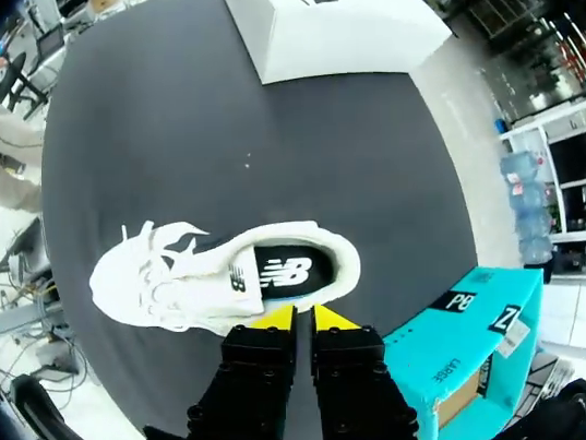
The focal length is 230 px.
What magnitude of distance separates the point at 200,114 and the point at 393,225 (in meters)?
0.308

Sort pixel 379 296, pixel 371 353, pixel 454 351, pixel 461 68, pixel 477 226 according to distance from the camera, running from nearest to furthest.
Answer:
pixel 371 353, pixel 454 351, pixel 379 296, pixel 477 226, pixel 461 68

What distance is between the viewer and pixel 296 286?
0.223 metres

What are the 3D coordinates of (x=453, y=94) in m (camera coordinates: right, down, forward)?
(1.421, -1.144, 1.478)

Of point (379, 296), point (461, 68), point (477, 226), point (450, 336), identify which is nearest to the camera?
point (450, 336)

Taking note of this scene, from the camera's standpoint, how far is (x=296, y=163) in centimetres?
28.7

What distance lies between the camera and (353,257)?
6.88 inches

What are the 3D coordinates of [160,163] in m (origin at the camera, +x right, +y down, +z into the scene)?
(-0.167, -0.071, 0.252)

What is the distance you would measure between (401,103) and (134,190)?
0.434m

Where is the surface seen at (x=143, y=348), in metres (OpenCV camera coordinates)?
(-0.199, 0.167, 0.222)

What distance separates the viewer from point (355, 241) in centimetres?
29.3

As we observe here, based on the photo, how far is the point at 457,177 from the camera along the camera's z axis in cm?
35.0

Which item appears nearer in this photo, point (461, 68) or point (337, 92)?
point (337, 92)

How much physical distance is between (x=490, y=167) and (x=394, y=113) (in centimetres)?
201.2

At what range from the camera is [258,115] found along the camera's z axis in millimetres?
283

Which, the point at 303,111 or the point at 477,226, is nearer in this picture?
the point at 303,111

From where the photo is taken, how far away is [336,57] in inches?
10.42

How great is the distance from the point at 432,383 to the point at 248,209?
28.6 cm

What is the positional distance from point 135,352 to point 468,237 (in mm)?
575

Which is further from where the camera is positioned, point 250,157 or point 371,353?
point 250,157

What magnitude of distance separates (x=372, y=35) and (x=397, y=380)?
1.402 feet

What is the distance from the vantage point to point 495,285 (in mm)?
247

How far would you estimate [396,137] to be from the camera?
0.326 m
